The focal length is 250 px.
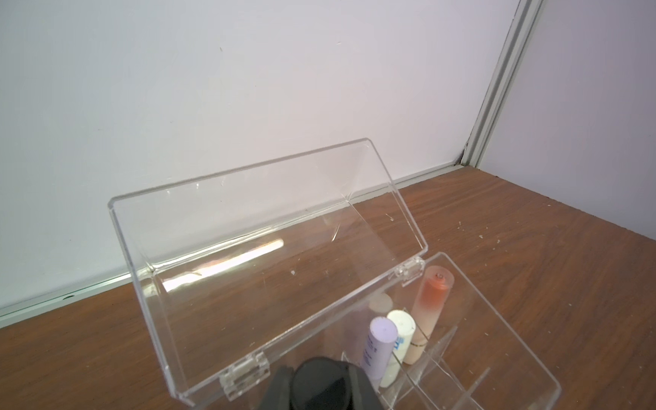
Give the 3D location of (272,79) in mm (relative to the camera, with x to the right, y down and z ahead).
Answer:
(-65, -133, 304)

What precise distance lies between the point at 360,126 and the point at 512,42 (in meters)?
0.34

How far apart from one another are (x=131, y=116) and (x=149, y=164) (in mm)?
46

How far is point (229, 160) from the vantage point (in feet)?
1.04

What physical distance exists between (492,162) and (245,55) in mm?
551

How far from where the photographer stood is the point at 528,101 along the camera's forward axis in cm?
52.0

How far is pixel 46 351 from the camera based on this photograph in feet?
0.69

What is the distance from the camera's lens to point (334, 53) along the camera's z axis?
334 mm

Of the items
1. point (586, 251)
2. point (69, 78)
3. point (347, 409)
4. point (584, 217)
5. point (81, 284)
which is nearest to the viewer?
point (347, 409)

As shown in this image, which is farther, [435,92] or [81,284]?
[435,92]

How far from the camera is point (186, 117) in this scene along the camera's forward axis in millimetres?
269

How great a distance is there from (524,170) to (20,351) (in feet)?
2.55

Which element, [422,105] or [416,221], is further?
[422,105]

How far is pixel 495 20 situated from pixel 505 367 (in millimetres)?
509

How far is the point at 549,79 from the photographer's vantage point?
490 millimetres

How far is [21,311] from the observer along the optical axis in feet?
0.80

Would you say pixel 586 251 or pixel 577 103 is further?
pixel 577 103

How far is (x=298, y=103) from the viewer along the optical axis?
0.34 m

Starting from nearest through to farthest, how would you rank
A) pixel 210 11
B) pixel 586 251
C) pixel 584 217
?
pixel 210 11
pixel 586 251
pixel 584 217

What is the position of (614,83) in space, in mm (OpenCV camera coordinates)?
(436, -172, 426)

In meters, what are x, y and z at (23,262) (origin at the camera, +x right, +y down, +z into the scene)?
(-0.305, 0.053, 0.237)

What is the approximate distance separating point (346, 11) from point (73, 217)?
14.35 inches

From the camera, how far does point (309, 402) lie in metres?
0.07
